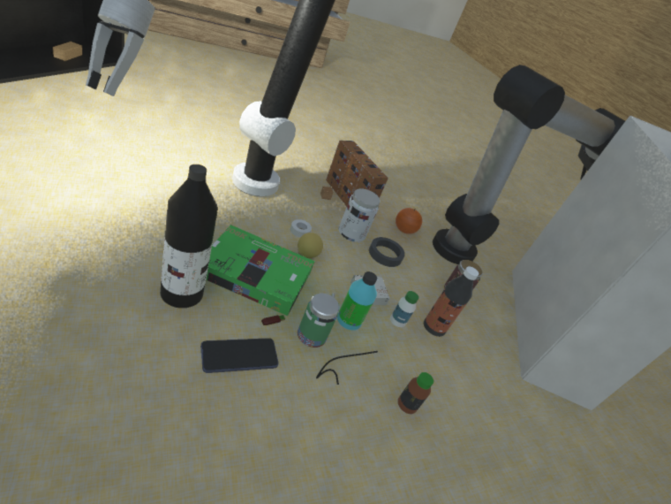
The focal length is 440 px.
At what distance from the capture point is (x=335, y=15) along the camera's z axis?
2219mm

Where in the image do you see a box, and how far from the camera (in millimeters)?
[258,269], 1002 millimeters

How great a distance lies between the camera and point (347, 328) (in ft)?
3.296

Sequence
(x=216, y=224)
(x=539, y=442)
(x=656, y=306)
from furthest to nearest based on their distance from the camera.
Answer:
(x=216, y=224)
(x=539, y=442)
(x=656, y=306)

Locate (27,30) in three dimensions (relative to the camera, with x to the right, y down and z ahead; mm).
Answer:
(-1063, -764, 1509)

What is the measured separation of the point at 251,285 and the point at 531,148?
2095mm

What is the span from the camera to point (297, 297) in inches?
40.24

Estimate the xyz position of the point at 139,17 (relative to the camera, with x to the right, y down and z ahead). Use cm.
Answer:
(-34.6, -41.4, 77.2)

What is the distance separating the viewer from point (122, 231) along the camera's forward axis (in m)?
1.022

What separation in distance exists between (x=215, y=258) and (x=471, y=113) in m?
2.148

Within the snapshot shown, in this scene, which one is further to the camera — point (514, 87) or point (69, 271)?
point (514, 87)

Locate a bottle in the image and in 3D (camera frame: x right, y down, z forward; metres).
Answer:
(404,309), at (0.162, 0.135, 1.028)

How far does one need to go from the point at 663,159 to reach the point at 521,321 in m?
0.511

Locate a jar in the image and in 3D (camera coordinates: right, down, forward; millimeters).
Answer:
(318, 320), at (-35, 137, 878)

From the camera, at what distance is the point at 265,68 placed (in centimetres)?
213.6

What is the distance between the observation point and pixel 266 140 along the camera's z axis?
1176mm

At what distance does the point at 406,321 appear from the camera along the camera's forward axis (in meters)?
1.054

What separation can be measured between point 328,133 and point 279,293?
3.317 feet

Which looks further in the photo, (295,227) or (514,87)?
(295,227)

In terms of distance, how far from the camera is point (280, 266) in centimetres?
103.2
